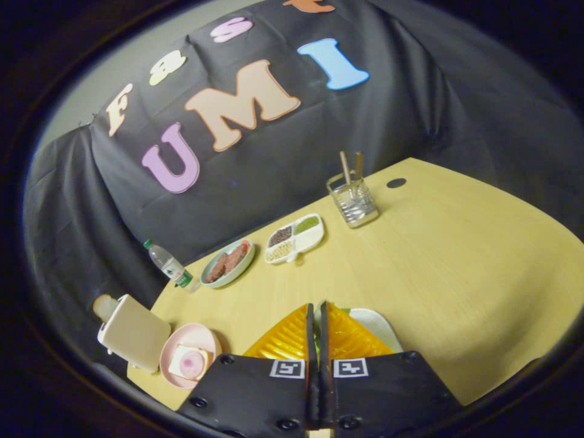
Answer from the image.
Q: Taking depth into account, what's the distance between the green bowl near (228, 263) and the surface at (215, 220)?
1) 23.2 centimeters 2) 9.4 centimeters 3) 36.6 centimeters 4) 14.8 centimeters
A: 3
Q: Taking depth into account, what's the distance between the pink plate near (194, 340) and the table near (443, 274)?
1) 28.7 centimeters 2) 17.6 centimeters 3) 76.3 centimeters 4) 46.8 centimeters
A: 4
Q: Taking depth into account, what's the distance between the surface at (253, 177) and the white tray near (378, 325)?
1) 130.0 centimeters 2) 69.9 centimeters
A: 2
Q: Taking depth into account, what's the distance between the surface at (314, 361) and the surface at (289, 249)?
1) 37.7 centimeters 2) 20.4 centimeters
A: 1
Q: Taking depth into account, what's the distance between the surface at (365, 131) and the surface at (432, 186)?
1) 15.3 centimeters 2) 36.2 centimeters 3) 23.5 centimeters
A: 2
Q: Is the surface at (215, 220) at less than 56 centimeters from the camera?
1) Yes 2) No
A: 2
